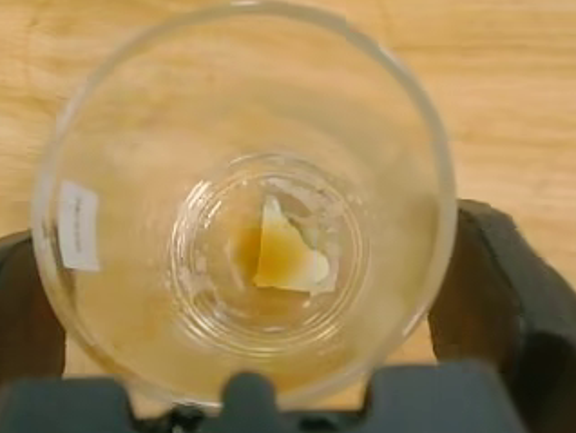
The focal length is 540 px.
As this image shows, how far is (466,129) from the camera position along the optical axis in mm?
176

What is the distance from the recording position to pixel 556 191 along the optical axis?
0.171 meters

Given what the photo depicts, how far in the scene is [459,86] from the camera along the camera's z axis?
17.8cm

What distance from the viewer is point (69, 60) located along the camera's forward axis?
0.190 metres

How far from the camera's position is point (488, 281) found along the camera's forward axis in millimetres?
94

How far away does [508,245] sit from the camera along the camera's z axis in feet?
0.318

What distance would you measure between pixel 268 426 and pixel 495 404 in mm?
23

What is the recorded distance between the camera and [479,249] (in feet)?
0.325

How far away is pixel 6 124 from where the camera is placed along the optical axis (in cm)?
18.8

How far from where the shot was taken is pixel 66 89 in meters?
0.188

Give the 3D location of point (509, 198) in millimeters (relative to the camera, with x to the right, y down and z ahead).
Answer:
(67, -5, 172)

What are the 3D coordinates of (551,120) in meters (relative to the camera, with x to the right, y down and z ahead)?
(0.080, -0.029, 0.175)

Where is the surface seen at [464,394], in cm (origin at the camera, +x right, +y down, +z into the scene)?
(1.8, 1.8, 5.6)
